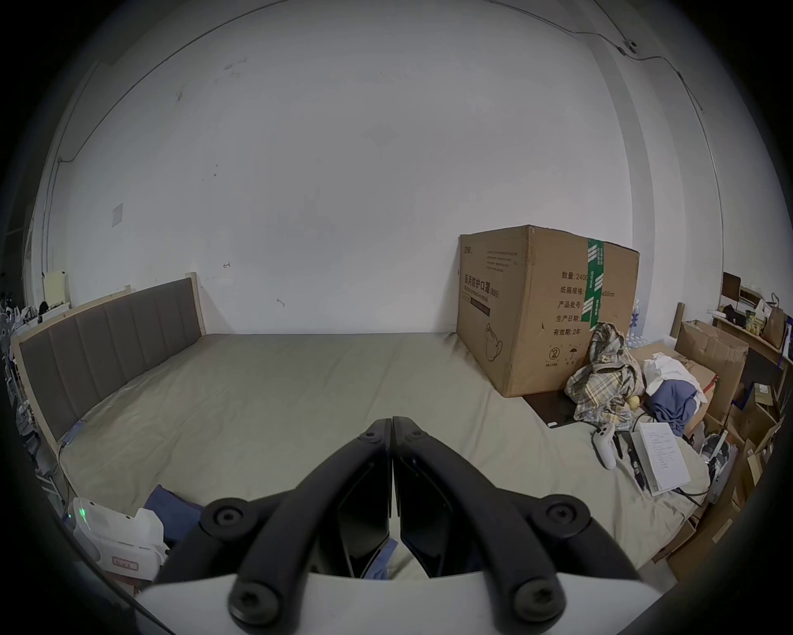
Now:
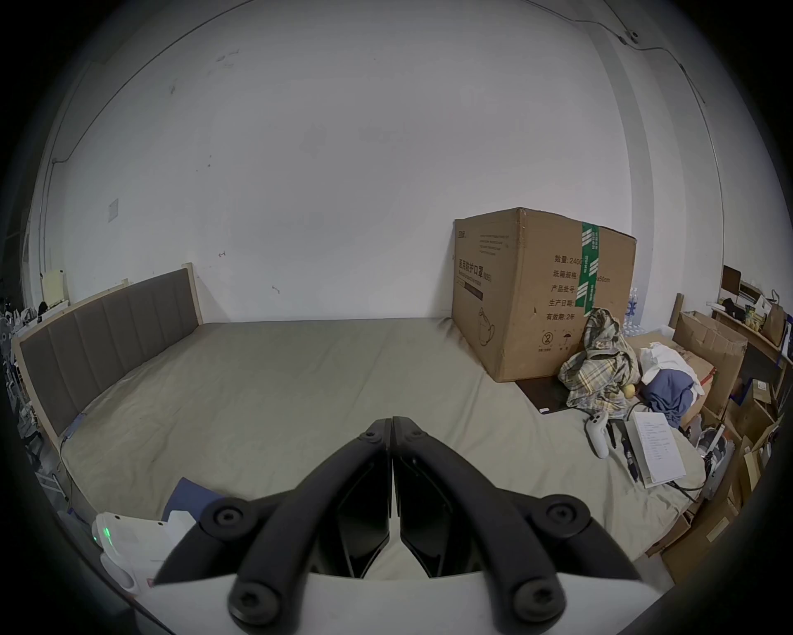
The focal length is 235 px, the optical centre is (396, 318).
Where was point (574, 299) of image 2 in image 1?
[580, 315]
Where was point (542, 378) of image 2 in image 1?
[549, 393]
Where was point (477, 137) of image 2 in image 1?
[482, 152]
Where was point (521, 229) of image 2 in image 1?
[529, 246]
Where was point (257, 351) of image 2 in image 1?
[262, 364]
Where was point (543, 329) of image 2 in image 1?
[550, 344]
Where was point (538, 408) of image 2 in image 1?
[546, 422]
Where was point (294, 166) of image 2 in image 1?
[301, 179]
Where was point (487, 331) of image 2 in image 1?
[494, 347]
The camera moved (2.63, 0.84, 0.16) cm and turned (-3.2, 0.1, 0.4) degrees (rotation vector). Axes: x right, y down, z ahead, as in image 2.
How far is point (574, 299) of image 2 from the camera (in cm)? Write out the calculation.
Match in image 1: (580, 315)
Lens distortion: too large to triangulate
Depth ≈ 56.2 cm
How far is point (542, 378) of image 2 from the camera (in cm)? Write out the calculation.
Match in image 1: (549, 393)
Lens distortion: too large to triangulate
Depth ≈ 64.4 cm
